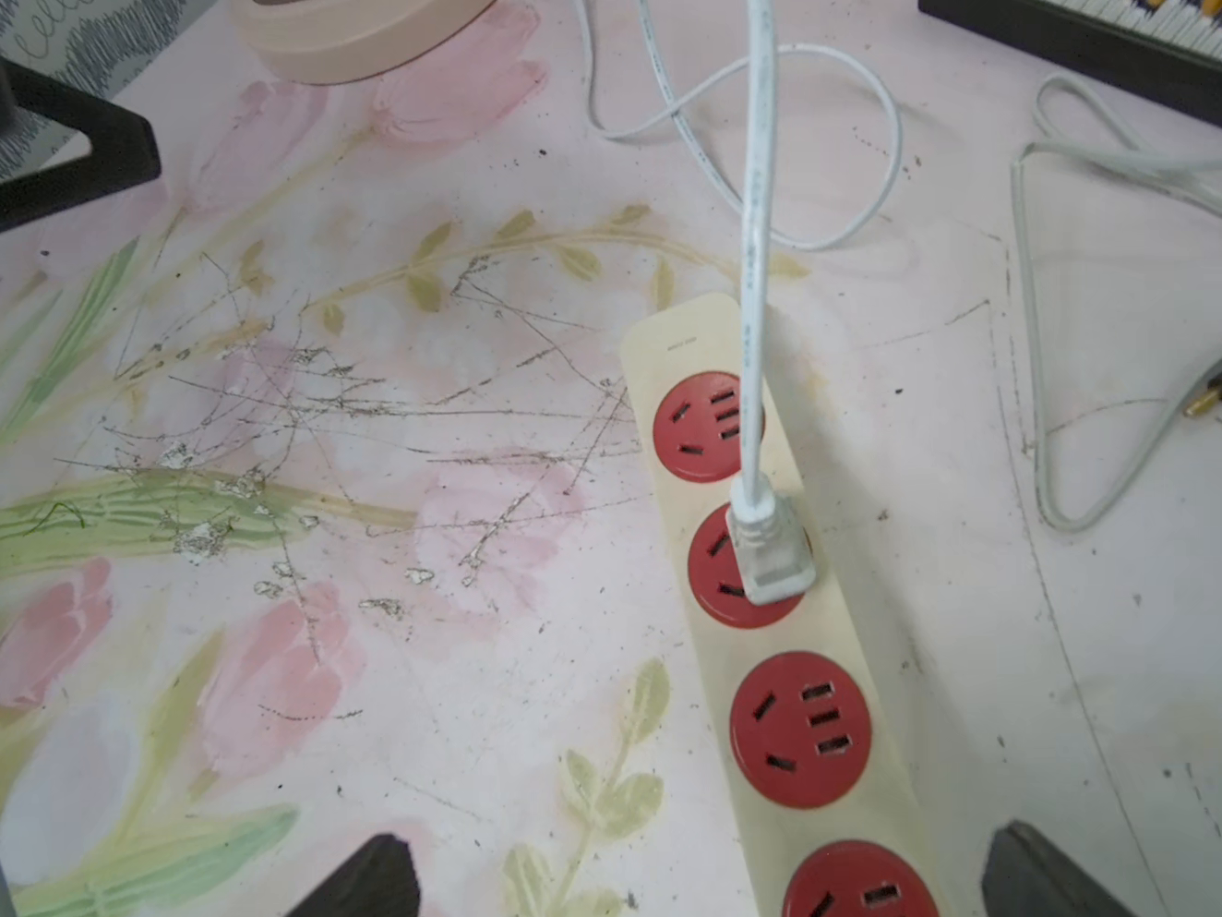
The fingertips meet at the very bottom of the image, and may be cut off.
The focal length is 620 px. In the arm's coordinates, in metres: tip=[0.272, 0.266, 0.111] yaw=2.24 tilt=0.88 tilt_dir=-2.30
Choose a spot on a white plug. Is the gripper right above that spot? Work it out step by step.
White plug: pixel (769, 549)
Where the gripper would land: (752, 831)
Error right in the image ≈ 0.009 m
Error up in the image ≈ 0.062 m
Image right, in the arm's axes = (cos(yaw), sin(yaw)) = (cos(2.24), sin(2.24)) = (-0.620, 0.784)
Image up, in the arm's axes = (-sin(yaw), cos(yaw)) = (-0.784, -0.620)
Move = error right × image right + error up × image up = 0.009 × (-0.620, 0.784) + 0.062 × (-0.784, -0.620) = (-0.054, -0.031) m
Goal = tip + move = (0.272, 0.266) + (-0.054, -0.031) = (0.218, 0.235) m
Length of the move = √((-0.054)² + (-0.031)²) = 0.062 m
Lined up (within 0.02 m)? 0.062 ≥ 0.02, so no
